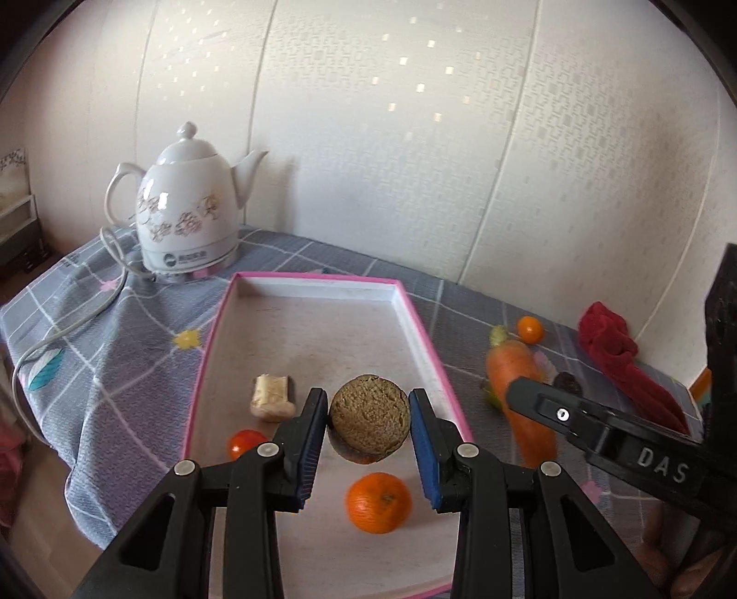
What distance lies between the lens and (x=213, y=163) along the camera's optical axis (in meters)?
0.27

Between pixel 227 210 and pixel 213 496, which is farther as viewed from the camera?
pixel 227 210

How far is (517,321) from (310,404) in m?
0.36

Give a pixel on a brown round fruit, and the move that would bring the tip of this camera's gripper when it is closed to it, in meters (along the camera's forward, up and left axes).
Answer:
(370, 418), offset (-0.022, -0.004, -0.002)

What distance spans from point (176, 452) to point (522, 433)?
225 millimetres

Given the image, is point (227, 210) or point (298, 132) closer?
point (227, 210)

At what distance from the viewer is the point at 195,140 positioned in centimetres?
25.3

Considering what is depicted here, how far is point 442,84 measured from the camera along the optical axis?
0.870ft

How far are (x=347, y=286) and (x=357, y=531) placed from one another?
0.808 ft

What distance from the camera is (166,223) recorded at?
0.819 feet

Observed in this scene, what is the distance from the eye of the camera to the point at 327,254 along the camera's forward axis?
0.41 metres

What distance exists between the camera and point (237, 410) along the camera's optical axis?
194 mm

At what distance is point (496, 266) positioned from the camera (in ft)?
1.29

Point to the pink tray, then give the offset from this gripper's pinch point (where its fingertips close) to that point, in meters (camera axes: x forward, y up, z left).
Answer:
(425, 345), offset (0.123, 0.012, -0.054)

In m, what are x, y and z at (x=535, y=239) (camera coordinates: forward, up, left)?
(0.350, 0.119, -0.248)

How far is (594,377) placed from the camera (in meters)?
0.31

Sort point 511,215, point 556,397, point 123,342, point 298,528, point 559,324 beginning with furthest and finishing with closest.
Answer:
point 559,324 > point 511,215 > point 123,342 > point 298,528 > point 556,397

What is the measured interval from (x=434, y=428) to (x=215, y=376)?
0.19 m

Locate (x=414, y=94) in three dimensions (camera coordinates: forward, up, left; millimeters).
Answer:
(284, 302, -65)
